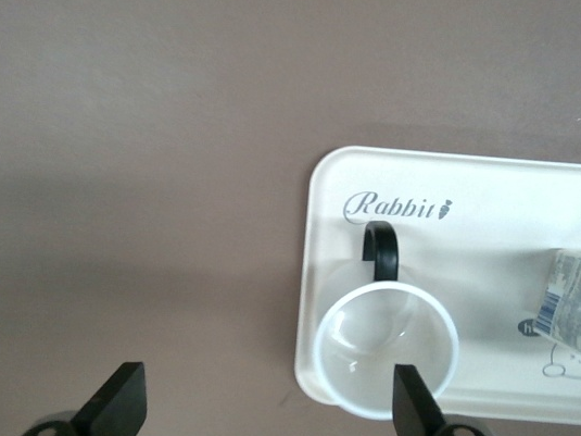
[request] How much distance separates the camera from the surface at (238,363)?
[reply] Approx. 0.369 metres
[request] What's the camera depth reading for the surface at (134,138)?
[reply] Approx. 0.344 metres
[request] Give me the depth of the surface at (523,406).
[reply] Approx. 0.364 metres
[request] Tell me whether the surface at (279,414) is closer to the camera than the surface at (412,356).
[reply] No
[request] Taking 0.6 metres as the threshold, is the surface at (7,135) beyond it from the camera?
[reply] No
[request] what is distance between the surface at (134,138) and the surface at (523,406)
[reply] Approx. 0.406 metres
